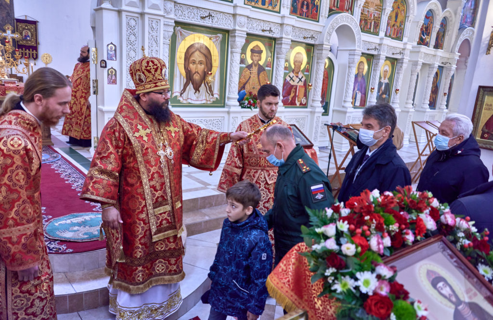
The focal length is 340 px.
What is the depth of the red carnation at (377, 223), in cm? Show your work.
Endpoints: (372, 213), (383, 231)
Actual span ≈ 8.5 cm
Apparent span = √((383 - 372)² + (231 - 213)²) = 21 px
Depth = focal length · actual span / apparent span = 340 · 8.5 / 21 = 137.6 cm
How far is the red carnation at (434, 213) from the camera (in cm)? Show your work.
Endpoints: (434, 207), (434, 220)
Actual span ≈ 5.9 cm
Apparent span = 220 - 207 = 13 px
Depth = focal length · actual span / apparent span = 340 · 5.9 / 13 = 154.3 cm
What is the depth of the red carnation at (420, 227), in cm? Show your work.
Endpoints: (421, 217), (420, 237)
Actual span ≈ 7.9 cm
Apparent span = √((421 - 420)² + (237 - 217)²) = 20 px
Depth = focal length · actual span / apparent span = 340 · 7.9 / 20 = 134.3 cm
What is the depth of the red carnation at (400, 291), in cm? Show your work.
Endpoints: (390, 284), (408, 298)
Actual span ≈ 7.7 cm
Apparent span = √((408 - 390)² + (298 - 284)²) = 23 px
Depth = focal length · actual span / apparent span = 340 · 7.7 / 23 = 113.8 cm
